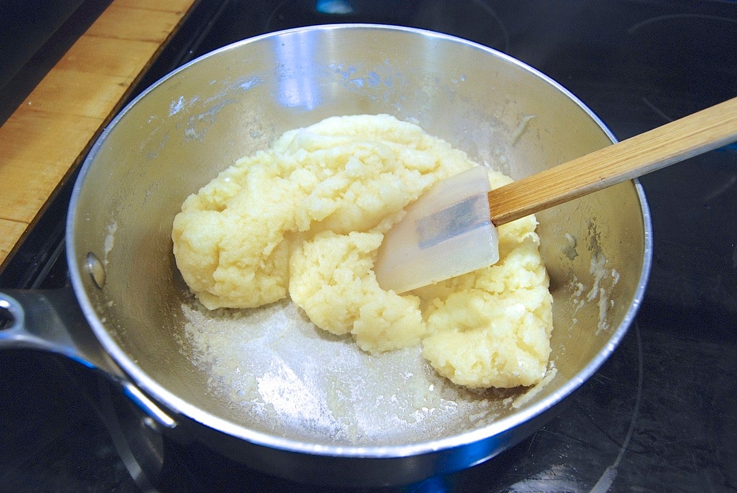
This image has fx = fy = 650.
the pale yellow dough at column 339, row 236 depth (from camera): 277 mm
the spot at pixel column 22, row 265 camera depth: 267 mm
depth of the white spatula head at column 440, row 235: 271 mm
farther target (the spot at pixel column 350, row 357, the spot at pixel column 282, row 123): the spot at pixel column 282, row 123
